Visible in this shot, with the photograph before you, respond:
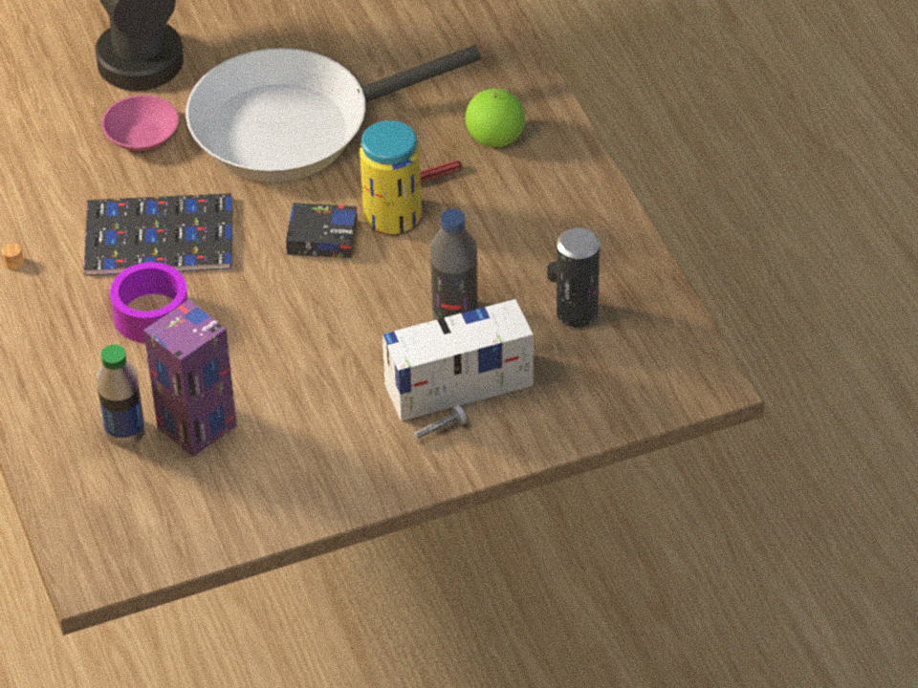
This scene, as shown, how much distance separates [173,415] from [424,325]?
12.76 inches

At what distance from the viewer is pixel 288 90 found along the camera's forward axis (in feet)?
13.41

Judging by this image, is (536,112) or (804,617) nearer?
(536,112)

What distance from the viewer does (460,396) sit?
3.68 metres

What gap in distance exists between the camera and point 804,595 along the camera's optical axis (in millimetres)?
4422

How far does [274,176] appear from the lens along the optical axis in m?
3.95

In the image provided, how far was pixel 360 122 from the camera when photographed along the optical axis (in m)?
3.98

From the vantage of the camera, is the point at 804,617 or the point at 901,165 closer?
the point at 804,617

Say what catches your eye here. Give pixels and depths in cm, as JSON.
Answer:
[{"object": "book", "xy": [159, 233], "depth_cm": 389.3}, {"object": "bowl", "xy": [140, 122], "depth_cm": 404.7}]

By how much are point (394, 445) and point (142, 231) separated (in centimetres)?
49.4

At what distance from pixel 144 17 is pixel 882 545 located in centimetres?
137.2

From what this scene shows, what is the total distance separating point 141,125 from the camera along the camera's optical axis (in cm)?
404.4

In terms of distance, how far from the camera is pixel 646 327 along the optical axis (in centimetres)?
378.0

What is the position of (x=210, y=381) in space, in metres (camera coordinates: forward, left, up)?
(3.587, 0.298, -0.045)

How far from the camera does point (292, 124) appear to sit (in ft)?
13.25

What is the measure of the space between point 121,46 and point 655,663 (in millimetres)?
1176

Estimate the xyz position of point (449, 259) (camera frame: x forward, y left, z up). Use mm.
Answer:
(3692, 11, 104)

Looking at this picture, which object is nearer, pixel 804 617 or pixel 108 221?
pixel 108 221
